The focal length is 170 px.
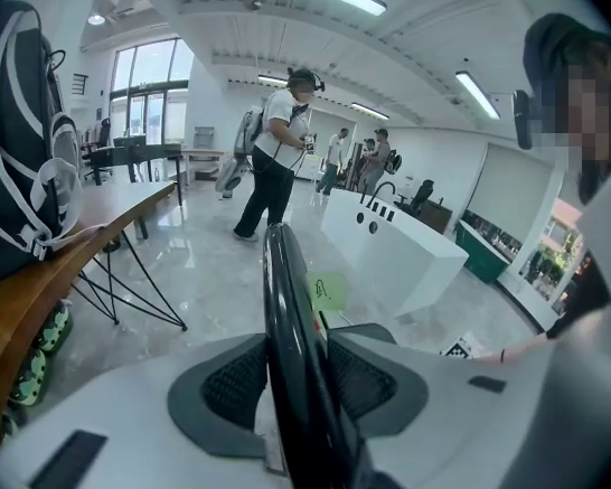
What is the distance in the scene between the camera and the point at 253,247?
1.57 metres

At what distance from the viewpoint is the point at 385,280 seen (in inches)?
51.48

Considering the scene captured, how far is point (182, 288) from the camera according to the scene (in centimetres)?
95.8

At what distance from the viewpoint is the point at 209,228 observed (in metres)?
1.70

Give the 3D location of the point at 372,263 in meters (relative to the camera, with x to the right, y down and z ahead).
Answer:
(0.593, 0.167, 1.452)

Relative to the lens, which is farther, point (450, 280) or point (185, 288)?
point (450, 280)

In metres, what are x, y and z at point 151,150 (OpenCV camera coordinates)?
(-1.408, -0.895, 1.106)

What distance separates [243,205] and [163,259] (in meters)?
1.58

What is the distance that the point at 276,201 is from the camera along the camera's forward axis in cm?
157.1

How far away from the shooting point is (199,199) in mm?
2403

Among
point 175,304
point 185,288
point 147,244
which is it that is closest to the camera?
point 175,304

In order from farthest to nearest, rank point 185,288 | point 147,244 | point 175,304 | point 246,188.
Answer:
point 246,188
point 147,244
point 185,288
point 175,304

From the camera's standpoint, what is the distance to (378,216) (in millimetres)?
1383

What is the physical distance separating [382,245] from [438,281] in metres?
0.54

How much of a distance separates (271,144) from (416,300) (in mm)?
1694

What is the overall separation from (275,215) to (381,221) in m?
0.97

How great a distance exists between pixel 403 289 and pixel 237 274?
1245 mm

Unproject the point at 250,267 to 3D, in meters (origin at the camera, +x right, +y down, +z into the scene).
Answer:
(-0.444, 0.189, 1.303)

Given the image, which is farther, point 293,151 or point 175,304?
point 293,151

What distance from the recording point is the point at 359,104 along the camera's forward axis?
12.095 feet

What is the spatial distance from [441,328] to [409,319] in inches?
14.13

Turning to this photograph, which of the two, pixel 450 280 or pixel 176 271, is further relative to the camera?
pixel 450 280

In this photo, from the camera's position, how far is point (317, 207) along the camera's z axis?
10.532 ft
